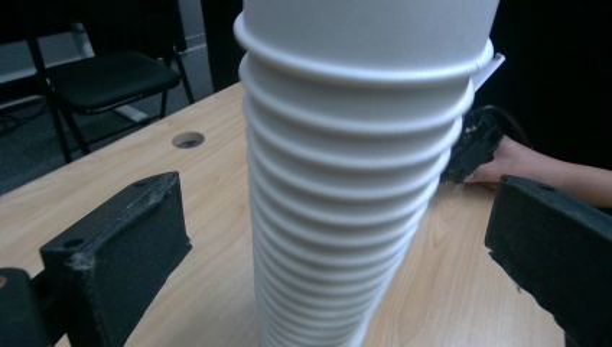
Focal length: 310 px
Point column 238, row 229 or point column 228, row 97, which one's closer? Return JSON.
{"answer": "point column 238, row 229"}

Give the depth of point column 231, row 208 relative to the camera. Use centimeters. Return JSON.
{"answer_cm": 38.8}

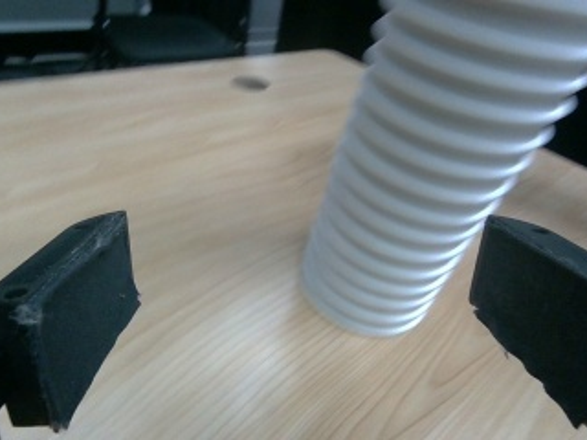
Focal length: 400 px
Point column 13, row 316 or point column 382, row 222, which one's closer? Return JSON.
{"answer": "point column 13, row 316"}

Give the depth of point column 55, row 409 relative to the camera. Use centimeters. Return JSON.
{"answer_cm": 6.1}

